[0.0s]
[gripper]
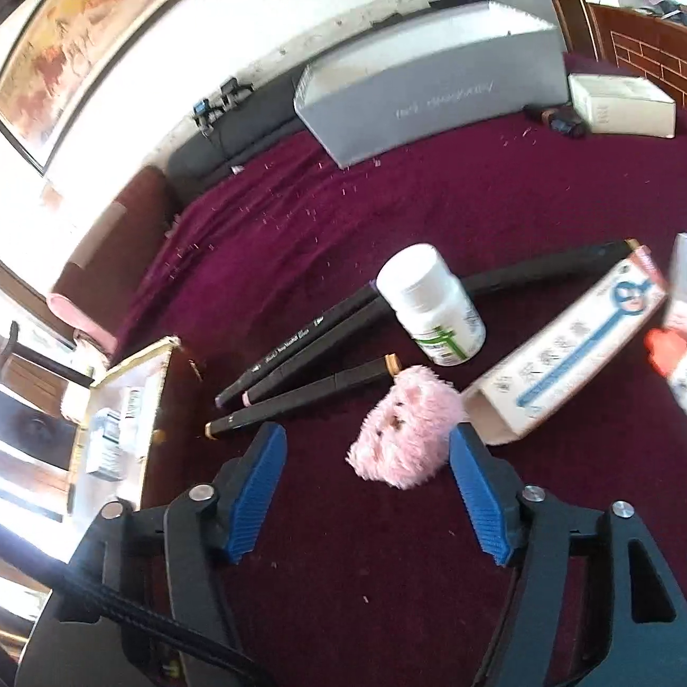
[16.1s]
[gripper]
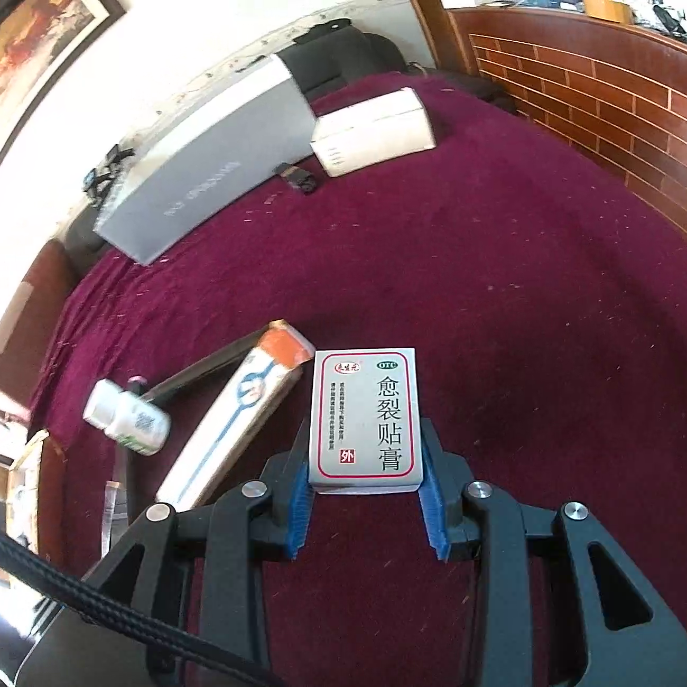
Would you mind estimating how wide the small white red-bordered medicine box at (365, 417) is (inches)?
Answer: 1.3 inches
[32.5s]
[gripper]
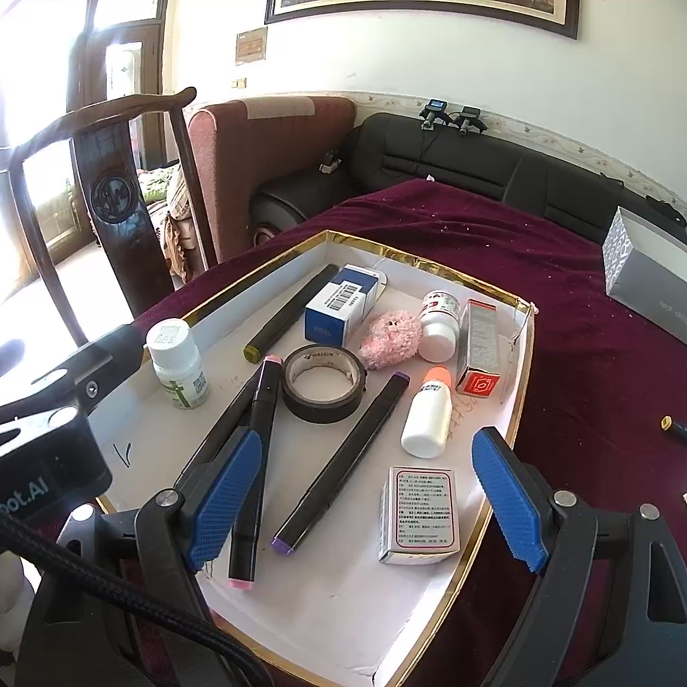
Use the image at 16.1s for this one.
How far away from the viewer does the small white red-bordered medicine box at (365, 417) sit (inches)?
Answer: 3.7 inches
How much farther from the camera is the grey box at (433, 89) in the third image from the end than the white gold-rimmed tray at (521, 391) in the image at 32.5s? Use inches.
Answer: 1.8 inches
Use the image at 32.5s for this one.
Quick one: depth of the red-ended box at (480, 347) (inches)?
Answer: 9.4 inches
